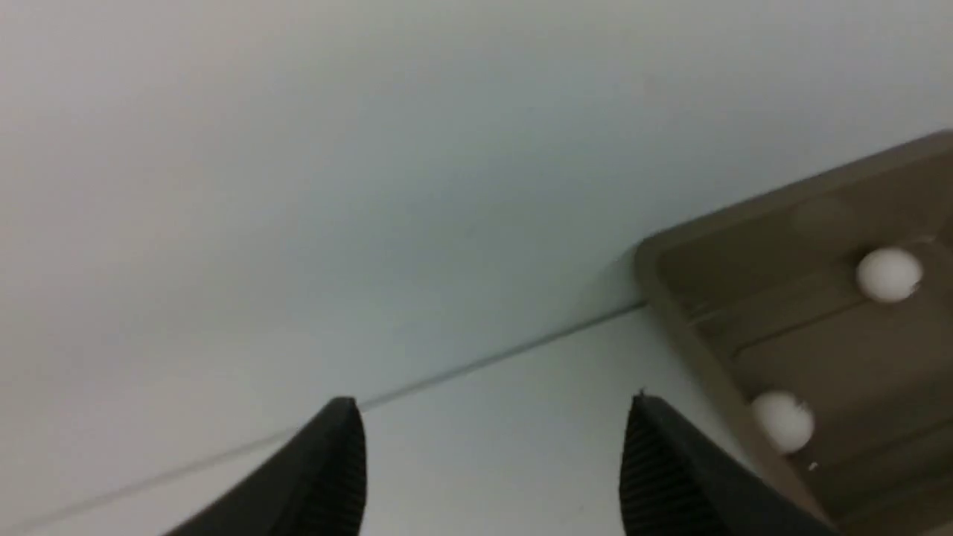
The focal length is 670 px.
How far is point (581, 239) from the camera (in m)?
0.391
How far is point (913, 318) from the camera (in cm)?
50.2
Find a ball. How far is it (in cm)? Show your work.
Location: (782, 412)
Endpoints: (766, 393), (805, 444)
Size in pixels = sqrt((805 - 766)^2 + (444 - 393)^2) = 64 px
Real size ≈ 4.2 cm
Depth = focal length * real size / size in pixels = 670 * 4.2 / 64 = 44.0 cm
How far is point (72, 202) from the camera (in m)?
0.235
